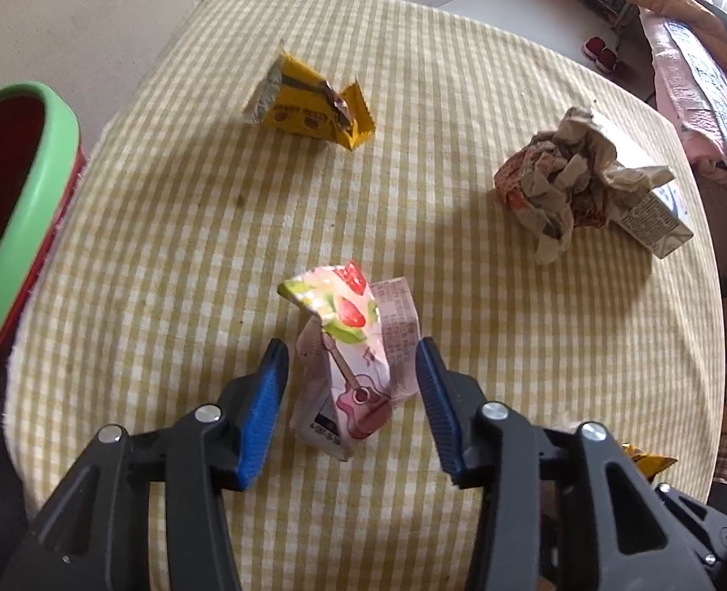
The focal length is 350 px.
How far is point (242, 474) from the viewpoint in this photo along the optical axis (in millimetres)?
68

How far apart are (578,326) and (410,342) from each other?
0.12 m

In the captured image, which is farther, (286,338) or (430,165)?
(430,165)

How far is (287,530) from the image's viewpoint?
0.417 ft

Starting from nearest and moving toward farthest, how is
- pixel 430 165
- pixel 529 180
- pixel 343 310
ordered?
pixel 343 310, pixel 529 180, pixel 430 165

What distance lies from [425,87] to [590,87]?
19.5 cm

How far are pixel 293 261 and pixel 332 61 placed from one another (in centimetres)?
14.4

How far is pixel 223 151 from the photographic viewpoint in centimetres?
16.4

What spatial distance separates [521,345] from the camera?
162mm

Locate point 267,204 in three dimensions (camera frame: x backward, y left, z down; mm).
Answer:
(-162, 48, -44)

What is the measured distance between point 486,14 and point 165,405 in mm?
1518

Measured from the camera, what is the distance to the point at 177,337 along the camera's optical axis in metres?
0.14

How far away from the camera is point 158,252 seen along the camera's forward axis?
148mm

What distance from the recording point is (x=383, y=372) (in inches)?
4.49

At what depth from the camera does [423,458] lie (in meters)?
0.14

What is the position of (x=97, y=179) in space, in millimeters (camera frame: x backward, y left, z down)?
(-149, 156, -63)

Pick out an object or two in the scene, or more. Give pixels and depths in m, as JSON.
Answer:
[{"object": "strawberry wrapper", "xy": [351, 357], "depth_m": 0.111}]

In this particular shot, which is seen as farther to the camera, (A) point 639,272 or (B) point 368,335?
(A) point 639,272
